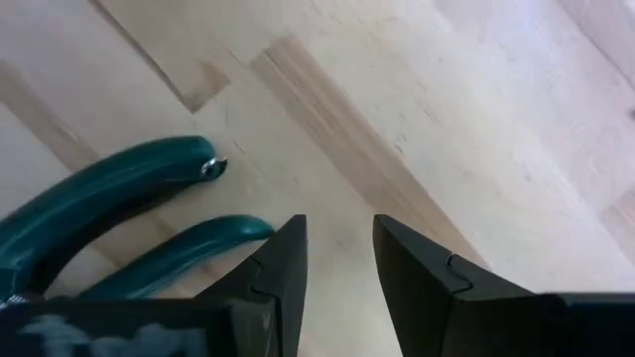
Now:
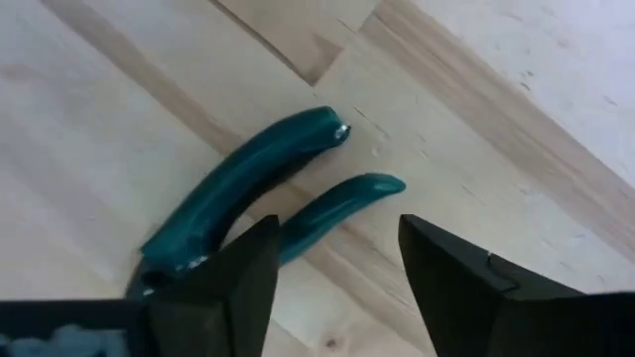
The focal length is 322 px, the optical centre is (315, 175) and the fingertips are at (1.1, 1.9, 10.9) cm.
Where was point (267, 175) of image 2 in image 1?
[123, 201]
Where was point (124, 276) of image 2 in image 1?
out of view
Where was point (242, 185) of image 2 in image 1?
[89, 209]
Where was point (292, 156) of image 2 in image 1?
[157, 183]
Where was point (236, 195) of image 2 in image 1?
[78, 222]
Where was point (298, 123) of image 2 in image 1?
[168, 148]
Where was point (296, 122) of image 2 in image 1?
[166, 147]
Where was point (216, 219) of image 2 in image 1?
[44, 250]
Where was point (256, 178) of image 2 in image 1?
[109, 203]
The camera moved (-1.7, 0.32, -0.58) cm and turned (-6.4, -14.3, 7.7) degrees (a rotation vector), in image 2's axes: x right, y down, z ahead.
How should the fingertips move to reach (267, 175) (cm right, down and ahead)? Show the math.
Match in image 1: (123, 201)
Lens distortion: small
With the camera's turn undone = (123, 201) rotated by (6.4, 14.3, -7.7) degrees = (222, 182)
Parallax in x = 222 - 267 = -45 px
Pixels from centre = 222 - 315 = -93 px
Depth = (focal length * move right - pixels from centre * move ahead) / parallax = (322 * (-1.7) - (-93) * (-0.58)) / (-45) = (-547.4 - 53.94) / (-45) = -601.34 / (-45) = 13.4 cm
Right of the camera = (x - centre x) * depth / focal length = (267 - 315) * 13.4 / 322 = -2.0 cm
Down from the camera = (y - centre y) * depth / focal length = (175 - 175) * 13.4 / 322 = 0.0 cm
From the fingertips = (right, down, depth) - fingertips = (-2.0, 0.0, 13.4) - (1.1, 1.9, 10.9) = (-3.1, -1.9, 2.5) cm
Would the fingertips close on that exact spot? no
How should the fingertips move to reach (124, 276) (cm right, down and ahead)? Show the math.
Match in image 1: out of view, so can't triangulate
Depth by eye: about 17.3 cm
Right of the camera: about -10.4 cm
Down from the camera: about 5.5 cm
From the fingertips = (right, down, depth) - fingertips = (-10.4, 5.5, 17.3) - (1.1, 1.9, 10.9) = (-11.5, 3.6, 6.4) cm
Would the fingertips close on that exact spot? no
